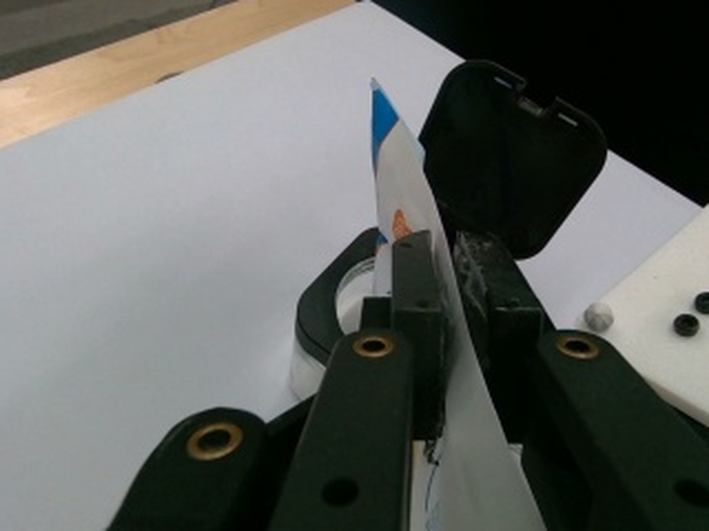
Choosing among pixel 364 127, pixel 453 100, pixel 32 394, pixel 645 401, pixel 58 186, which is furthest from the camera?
pixel 364 127

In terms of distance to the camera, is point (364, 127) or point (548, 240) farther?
point (364, 127)

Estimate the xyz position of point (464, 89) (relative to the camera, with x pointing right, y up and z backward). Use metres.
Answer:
(0.046, 0.073, -0.196)

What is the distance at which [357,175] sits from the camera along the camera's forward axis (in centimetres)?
36.5

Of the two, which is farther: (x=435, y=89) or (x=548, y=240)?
(x=435, y=89)

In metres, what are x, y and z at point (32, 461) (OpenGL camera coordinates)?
(-0.144, -0.088, -0.228)

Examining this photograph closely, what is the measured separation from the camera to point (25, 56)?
1350 mm

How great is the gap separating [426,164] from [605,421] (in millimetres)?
177

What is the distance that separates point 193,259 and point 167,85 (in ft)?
0.57

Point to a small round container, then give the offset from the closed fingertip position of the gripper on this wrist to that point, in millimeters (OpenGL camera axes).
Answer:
(329, 317), offset (-30, -19, -89)

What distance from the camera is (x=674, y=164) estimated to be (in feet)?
1.73

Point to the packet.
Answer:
(404, 167)

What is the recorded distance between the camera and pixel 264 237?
31.9 centimetres

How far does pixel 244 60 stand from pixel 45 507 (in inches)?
13.86

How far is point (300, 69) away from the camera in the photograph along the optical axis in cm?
43.0

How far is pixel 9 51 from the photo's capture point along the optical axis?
135.0cm

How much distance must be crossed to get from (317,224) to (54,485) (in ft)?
0.65

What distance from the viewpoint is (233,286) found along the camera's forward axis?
295mm

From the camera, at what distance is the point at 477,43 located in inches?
21.79
